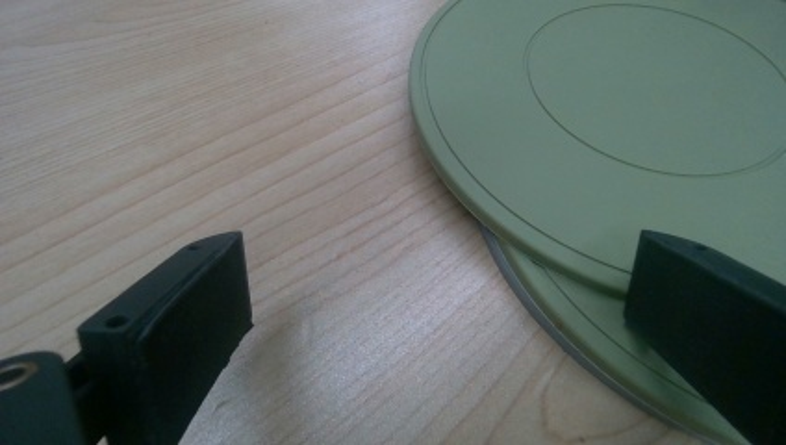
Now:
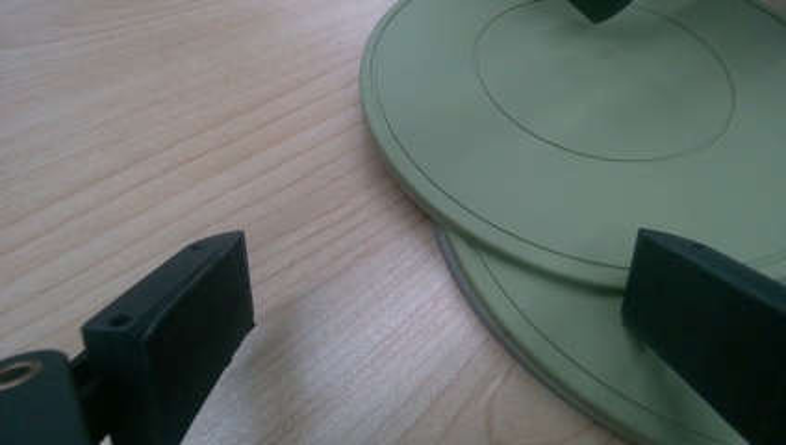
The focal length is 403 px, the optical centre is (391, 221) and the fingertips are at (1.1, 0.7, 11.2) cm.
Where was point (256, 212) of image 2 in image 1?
[301, 205]
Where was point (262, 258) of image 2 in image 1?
[308, 251]
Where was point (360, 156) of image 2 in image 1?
[403, 150]
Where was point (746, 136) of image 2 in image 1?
out of view
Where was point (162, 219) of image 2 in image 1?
[207, 212]
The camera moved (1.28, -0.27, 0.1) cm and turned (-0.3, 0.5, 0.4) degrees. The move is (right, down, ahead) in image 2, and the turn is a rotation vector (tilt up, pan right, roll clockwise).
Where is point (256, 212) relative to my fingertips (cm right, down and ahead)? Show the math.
Same point in image 1: (301, 205)
Lens distortion: small
Corrected for the turn = (301, 205) rotated by (0.3, -0.5, -0.4) degrees = (297, 203)
Parallax in x = 297 - 256 = 41 px
Pixels from centre = 297 - 391 = -94 px
Depth = (focal length * move right - pixels from centre * move ahead) / parallax = (403 * 1.28 - (-94) * 0.1) / 41 = (515.84 - (-9.4)) / 41 = 525.24 / 41 = 12.8 cm
Right of the camera = (x - centre x) * depth / focal length = (256 - 391) * 12.8 / 403 = -4.3 cm
Down from the camera = (y - centre y) * depth / focal length = (212 - 221) * 12.8 / 403 = -0.3 cm
From the fingertips = (right, down, depth) - fingertips = (-4.3, -0.3, 12.8) - (1.1, 0.7, 11.2) = (-5.4, -1.0, 1.6) cm
Would the fingertips close on that exact spot? no
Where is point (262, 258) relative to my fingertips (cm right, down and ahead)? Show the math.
Same point in image 1: (308, 251)
Lens distortion: small
Corrected for the turn = (308, 251) rotated by (0.3, -0.5, -0.4) degrees = (305, 250)
Parallax in x = 305 - 262 = 43 px
Pixels from centre = 305 - 391 = -86 px
Depth = (focal length * move right - pixels from centre * move ahead) / parallax = (403 * 1.28 - (-86) * 0.1) / 43 = (515.84 - (-8.6)) / 43 = 524.44 / 43 = 12.2 cm
Right of the camera = (x - centre x) * depth / focal length = (262 - 391) * 12.2 / 403 = -3.9 cm
Down from the camera = (y - centre y) * depth / focal length = (258 - 221) * 12.2 / 403 = 1.1 cm
From the fingertips = (right, down, depth) - fingertips = (-3.9, 1.1, 12.2) - (1.1, 0.7, 11.2) = (-5.0, 0.4, 1.0) cm
Would the fingertips close on that exact spot? maybe
